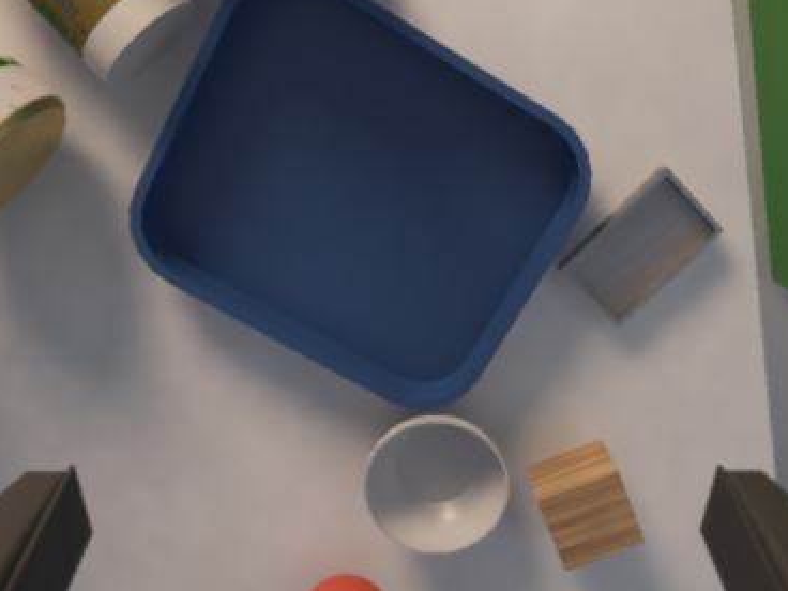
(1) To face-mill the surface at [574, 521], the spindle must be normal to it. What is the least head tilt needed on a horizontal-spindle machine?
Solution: 90 deg
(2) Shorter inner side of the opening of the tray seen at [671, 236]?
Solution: 4.2 centimeters
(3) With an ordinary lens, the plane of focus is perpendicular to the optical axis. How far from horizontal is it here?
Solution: 13 deg
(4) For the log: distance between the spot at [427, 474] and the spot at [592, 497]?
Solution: 10.1 centimeters
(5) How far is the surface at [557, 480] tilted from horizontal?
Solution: 89 deg
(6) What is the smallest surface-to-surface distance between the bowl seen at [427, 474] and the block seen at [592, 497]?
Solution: 1.5 centimeters
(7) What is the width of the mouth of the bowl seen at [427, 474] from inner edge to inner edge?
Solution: 8.0 centimeters
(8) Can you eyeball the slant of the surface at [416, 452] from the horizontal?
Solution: 0 deg
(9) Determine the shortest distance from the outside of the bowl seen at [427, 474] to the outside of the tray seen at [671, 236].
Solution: 9.4 centimeters
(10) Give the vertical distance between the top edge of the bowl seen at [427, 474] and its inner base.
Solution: 3.1 centimeters
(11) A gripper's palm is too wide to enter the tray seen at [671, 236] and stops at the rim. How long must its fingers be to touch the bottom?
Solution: 1.1 centimeters
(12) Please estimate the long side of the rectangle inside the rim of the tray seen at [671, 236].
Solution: 7.2 centimeters
